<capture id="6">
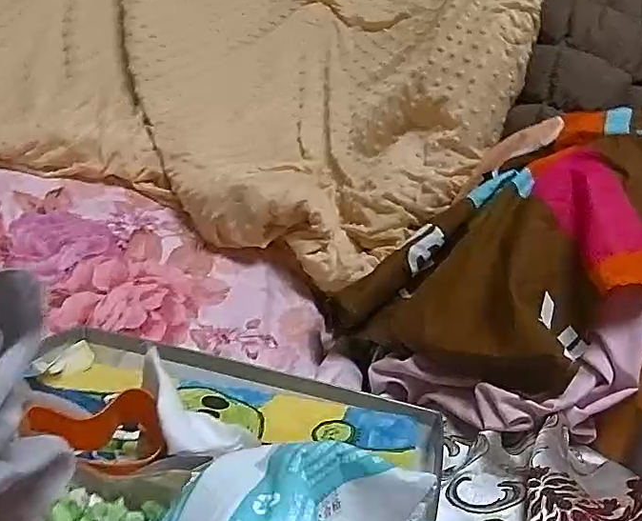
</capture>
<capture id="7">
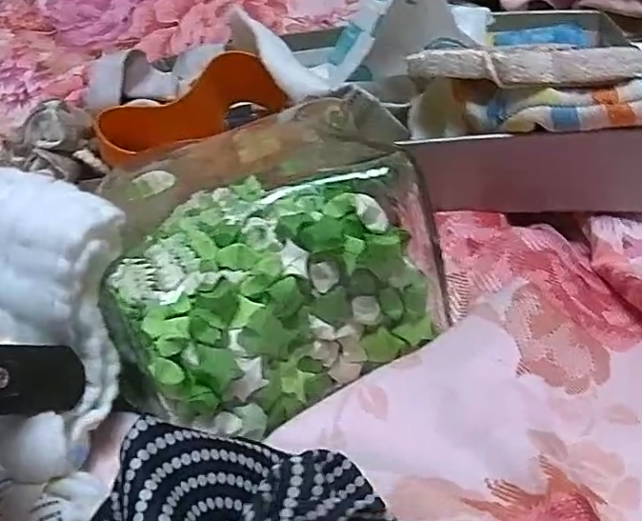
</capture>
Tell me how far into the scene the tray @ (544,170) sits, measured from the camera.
roughly 27.2 cm
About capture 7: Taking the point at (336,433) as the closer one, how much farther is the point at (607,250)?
roughly 7.9 cm
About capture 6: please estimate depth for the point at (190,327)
roughly 72.9 cm
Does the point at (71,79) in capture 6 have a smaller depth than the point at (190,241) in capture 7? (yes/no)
no
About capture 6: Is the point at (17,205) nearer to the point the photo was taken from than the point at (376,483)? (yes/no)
no
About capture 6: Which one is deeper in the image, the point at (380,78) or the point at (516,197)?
the point at (380,78)
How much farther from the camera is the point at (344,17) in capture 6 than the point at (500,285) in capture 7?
85.5 cm
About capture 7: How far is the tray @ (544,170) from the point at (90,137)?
roughly 20.8 cm
